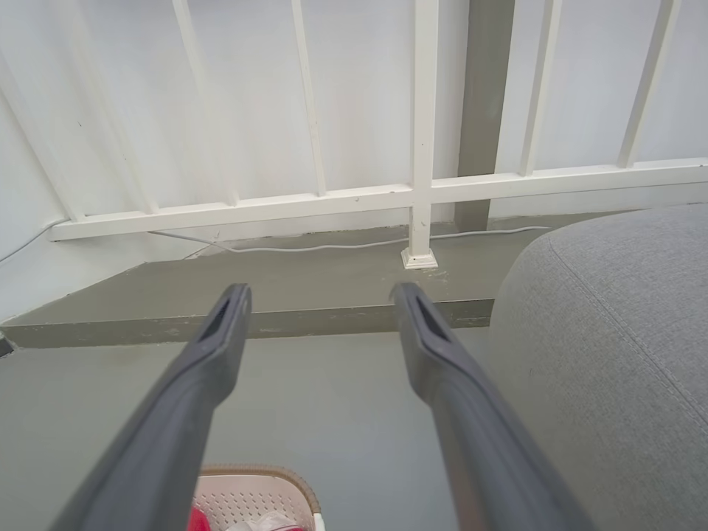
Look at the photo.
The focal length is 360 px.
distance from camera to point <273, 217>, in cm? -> 75.7
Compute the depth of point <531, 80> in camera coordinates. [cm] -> 81.7
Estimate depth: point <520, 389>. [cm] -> 44.2
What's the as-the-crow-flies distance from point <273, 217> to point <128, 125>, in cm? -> 45.5
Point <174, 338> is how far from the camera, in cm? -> 76.9
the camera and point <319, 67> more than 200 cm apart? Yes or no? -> no
